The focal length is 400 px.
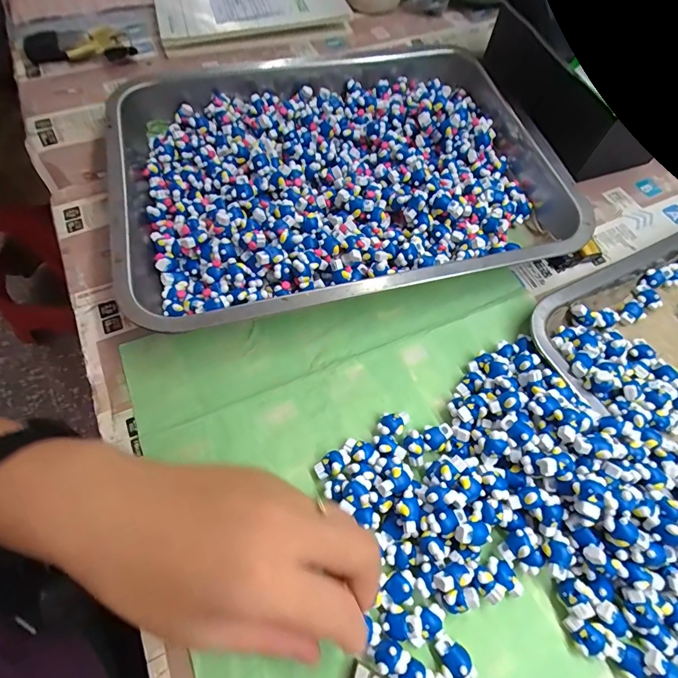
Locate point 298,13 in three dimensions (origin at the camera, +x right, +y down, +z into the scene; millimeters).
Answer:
(-42, -334, 414)

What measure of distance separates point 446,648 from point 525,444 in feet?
0.376

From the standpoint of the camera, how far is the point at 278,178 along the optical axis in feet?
0.999

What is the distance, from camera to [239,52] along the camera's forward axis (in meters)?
0.411

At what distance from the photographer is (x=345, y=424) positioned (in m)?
0.262

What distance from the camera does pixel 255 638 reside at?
167 millimetres

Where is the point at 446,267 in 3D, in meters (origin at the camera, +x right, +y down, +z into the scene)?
(0.074, -0.049, 0.276)

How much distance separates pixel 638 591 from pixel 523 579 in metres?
0.056

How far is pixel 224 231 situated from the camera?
0.285m

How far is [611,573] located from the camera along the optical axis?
0.707ft

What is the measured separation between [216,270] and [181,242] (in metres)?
0.035

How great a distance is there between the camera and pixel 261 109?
345mm

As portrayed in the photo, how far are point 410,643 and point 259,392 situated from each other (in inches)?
6.45

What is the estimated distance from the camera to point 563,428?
9.07 inches

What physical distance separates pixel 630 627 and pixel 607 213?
1.058ft

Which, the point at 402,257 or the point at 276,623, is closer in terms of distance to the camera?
the point at 276,623

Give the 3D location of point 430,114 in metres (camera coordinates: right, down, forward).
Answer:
(0.079, -0.194, 0.349)

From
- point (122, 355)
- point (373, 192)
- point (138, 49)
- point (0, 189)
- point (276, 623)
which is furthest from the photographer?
point (0, 189)

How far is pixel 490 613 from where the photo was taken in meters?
0.221

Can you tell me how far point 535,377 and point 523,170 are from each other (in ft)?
0.685

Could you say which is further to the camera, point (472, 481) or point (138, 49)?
point (138, 49)

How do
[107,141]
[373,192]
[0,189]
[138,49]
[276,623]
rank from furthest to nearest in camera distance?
[0,189]
[138,49]
[107,141]
[373,192]
[276,623]

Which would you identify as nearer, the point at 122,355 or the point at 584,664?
the point at 584,664
